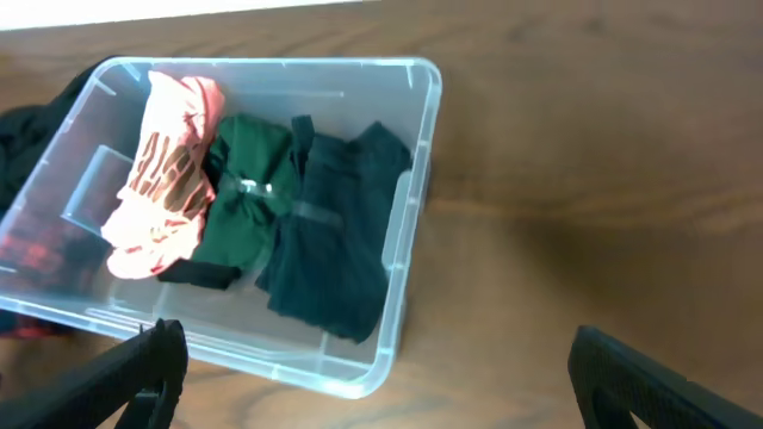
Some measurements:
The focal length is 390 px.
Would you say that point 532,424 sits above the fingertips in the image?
no
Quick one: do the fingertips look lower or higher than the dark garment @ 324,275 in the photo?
lower
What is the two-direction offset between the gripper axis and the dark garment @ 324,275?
4.8 centimeters to the left and 12.1 centimeters down
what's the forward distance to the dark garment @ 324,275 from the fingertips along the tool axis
21.5 centimeters
